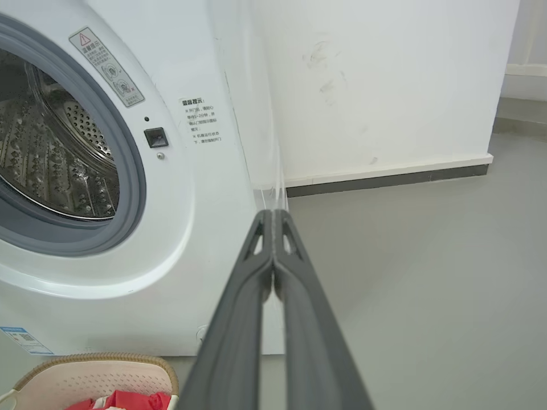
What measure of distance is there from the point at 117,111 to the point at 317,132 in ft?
2.28

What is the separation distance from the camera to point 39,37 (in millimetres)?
263

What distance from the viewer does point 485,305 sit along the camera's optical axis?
582mm

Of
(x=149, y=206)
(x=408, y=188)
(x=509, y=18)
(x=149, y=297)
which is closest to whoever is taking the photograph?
(x=149, y=206)

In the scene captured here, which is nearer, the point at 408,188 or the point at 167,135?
the point at 167,135

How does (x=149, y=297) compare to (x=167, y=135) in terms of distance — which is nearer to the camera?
(x=167, y=135)

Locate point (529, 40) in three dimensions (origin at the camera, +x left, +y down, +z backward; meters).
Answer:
(-1.056, -0.679, -1.113)

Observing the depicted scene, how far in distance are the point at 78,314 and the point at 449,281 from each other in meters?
0.78

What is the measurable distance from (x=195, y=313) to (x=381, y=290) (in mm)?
426

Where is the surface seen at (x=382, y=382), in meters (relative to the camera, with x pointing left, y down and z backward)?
(-0.193, 0.317, -0.498)

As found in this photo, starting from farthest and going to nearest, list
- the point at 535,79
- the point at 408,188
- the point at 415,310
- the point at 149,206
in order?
the point at 535,79 → the point at 408,188 → the point at 415,310 → the point at 149,206

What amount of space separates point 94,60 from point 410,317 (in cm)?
68.3

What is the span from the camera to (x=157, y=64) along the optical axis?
0.841 ft

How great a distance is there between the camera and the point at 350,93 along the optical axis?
0.84 metres

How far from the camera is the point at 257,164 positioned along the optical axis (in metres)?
0.38

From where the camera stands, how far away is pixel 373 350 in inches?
21.61

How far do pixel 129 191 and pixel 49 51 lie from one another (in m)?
0.17

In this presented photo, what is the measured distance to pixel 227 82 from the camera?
0.877 feet

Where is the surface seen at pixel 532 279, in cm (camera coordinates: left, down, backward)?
(-57.1, 16.4, -60.9)

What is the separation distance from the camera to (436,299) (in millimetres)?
614

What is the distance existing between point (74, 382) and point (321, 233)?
0.68m

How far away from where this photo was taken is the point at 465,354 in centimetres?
51.0

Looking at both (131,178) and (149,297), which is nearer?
(131,178)
